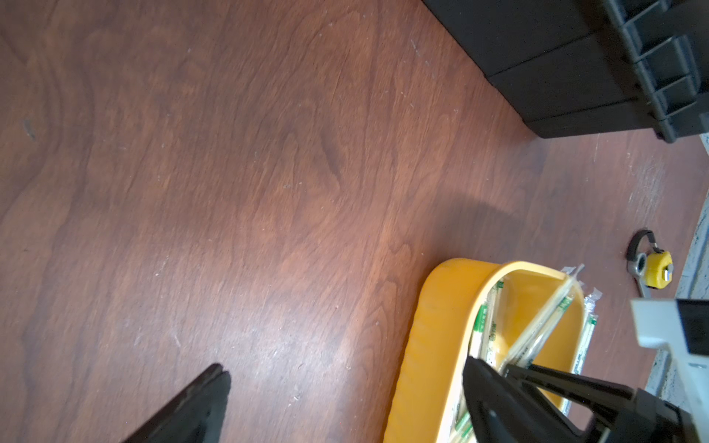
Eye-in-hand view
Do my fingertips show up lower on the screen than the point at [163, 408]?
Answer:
no
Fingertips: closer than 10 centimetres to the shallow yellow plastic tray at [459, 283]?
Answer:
no
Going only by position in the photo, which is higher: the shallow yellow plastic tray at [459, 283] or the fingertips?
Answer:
the shallow yellow plastic tray at [459, 283]
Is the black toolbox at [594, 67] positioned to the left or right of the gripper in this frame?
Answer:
right
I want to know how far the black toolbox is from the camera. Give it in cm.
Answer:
17.3 centimetres
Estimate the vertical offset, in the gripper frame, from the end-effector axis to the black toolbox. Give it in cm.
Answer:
up: 10.2 centimetres
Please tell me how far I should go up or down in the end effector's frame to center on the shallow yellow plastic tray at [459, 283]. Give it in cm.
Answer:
down: 4.5 centimetres
